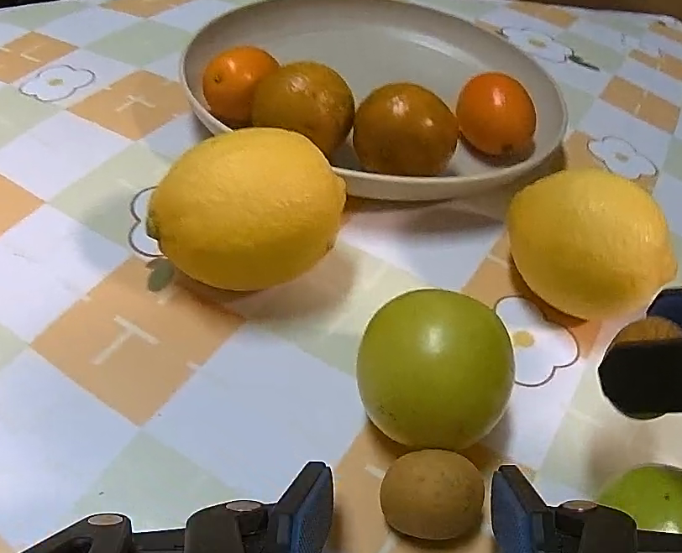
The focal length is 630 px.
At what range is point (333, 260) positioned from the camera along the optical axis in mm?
245

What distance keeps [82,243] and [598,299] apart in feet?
0.65

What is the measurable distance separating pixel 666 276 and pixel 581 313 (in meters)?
0.04

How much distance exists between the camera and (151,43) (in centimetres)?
36.0

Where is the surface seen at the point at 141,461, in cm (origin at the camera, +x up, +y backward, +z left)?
(-5.4, -17.6, 6.1)

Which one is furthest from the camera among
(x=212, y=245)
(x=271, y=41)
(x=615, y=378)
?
(x=271, y=41)

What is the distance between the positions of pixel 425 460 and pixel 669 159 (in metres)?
0.28

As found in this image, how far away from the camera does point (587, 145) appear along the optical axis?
13.06 inches

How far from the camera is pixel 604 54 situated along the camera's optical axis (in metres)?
0.44

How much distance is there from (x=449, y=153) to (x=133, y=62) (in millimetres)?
200

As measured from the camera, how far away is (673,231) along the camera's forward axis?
0.29 meters

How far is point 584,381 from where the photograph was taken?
8.52 inches

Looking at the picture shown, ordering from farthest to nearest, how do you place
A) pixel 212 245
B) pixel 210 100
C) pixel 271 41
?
pixel 271 41, pixel 210 100, pixel 212 245

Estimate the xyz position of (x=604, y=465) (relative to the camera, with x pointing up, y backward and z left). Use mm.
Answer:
(-64, -193, -89)

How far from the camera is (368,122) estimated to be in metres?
0.25

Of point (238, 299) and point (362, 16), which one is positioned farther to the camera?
point (362, 16)

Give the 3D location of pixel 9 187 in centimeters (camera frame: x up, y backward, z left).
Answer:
(4.2, -25.5, 15.1)

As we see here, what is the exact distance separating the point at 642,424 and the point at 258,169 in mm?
162

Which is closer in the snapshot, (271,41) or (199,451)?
(199,451)

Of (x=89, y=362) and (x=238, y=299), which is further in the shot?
(x=238, y=299)

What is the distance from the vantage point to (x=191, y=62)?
0.29 metres

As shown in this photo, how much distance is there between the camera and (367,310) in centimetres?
22.9

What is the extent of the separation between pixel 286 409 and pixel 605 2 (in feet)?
2.06
